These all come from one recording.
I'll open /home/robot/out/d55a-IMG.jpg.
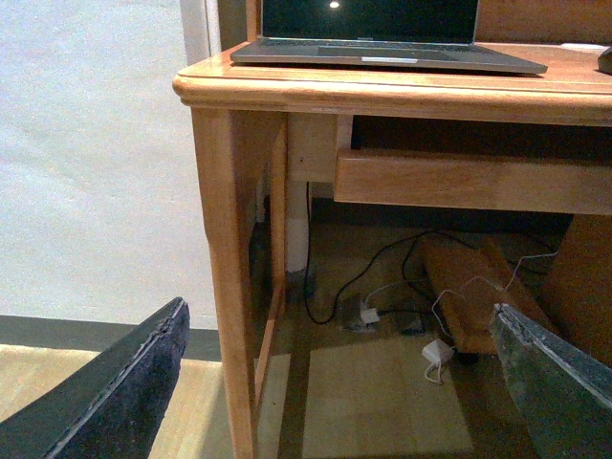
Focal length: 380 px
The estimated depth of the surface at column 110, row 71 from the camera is 59 centimetres.
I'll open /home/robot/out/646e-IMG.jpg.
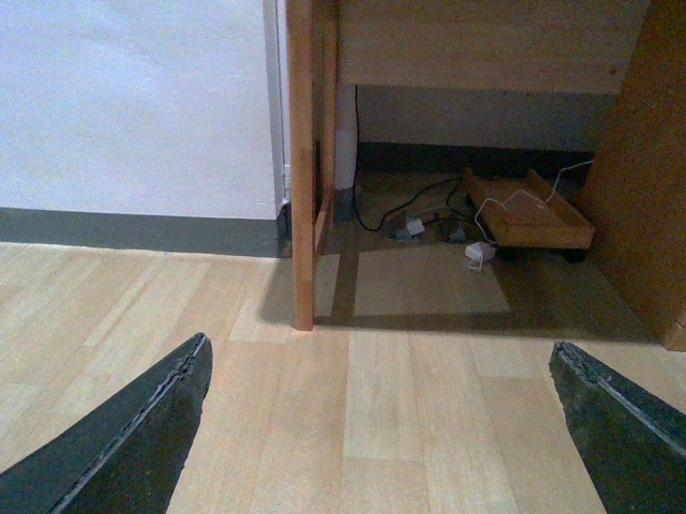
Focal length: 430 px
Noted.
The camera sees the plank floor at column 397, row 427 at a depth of 68 centimetres.
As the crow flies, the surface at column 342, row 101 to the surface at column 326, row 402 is 79 centimetres.
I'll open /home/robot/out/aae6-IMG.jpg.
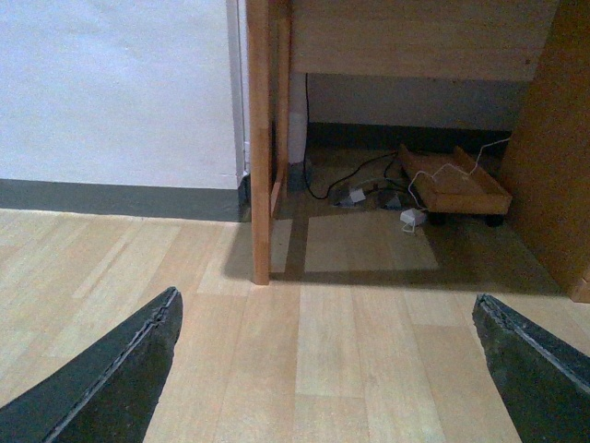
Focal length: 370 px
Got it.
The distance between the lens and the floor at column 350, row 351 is 72 centimetres.
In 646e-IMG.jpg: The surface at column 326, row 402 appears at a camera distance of 73 centimetres.
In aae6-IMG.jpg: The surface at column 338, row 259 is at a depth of 98 centimetres.
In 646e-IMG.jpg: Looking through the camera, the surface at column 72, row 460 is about 6 centimetres away.
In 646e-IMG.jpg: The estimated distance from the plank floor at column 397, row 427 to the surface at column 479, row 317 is 36 centimetres.
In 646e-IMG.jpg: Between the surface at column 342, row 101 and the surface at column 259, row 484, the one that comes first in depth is the surface at column 259, row 484.
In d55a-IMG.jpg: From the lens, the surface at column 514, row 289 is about 107 centimetres away.
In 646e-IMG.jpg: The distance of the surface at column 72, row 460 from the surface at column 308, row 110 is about 65 centimetres.
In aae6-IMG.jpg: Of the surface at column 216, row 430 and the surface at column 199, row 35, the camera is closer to the surface at column 216, row 430.
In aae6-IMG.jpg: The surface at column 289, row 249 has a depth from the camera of 100 centimetres.
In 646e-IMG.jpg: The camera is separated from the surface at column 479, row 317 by 93 centimetres.
